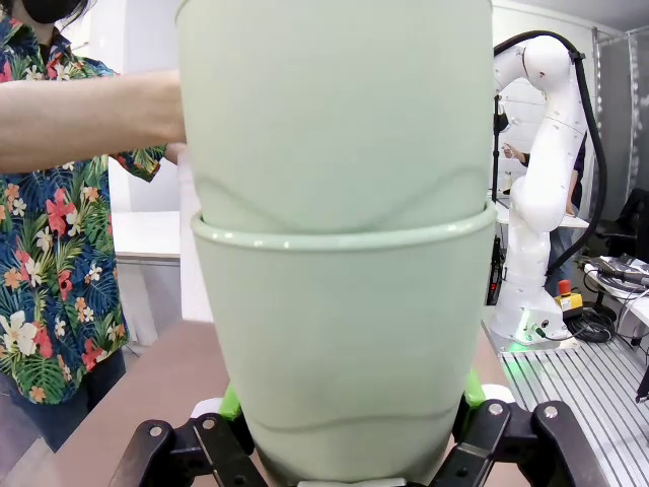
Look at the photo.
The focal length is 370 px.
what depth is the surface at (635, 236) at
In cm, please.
204.0 cm
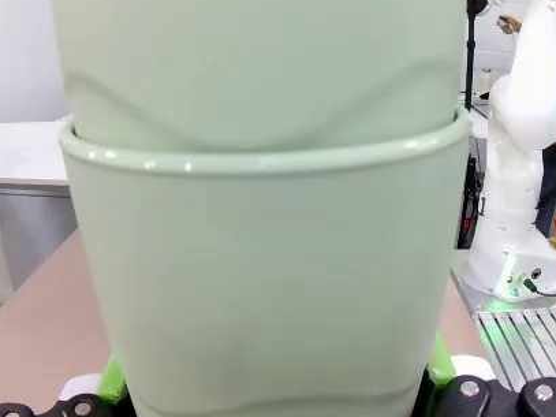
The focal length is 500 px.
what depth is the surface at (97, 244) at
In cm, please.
7.8 cm
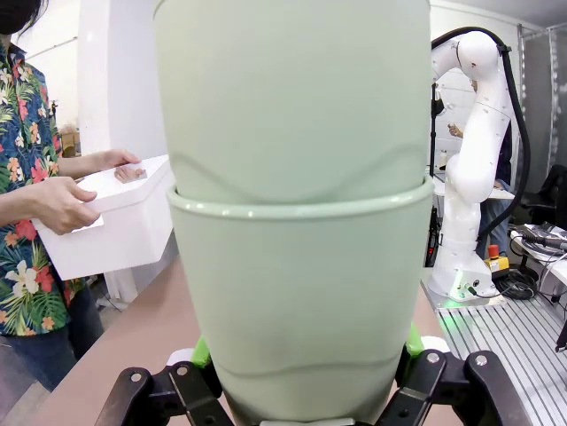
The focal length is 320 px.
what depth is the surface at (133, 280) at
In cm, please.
207.3 cm
